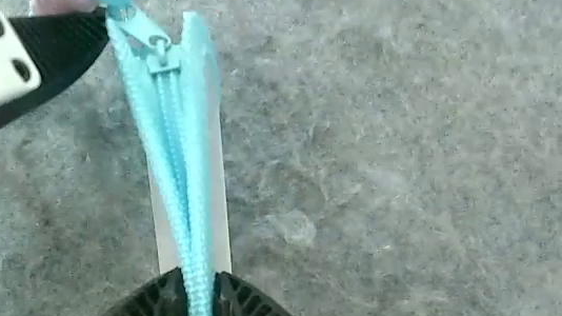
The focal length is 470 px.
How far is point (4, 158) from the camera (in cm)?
21.5
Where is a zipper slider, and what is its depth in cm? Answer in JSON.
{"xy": [163, 58], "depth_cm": 14.0}
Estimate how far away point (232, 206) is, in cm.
22.6
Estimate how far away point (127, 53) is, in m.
0.140
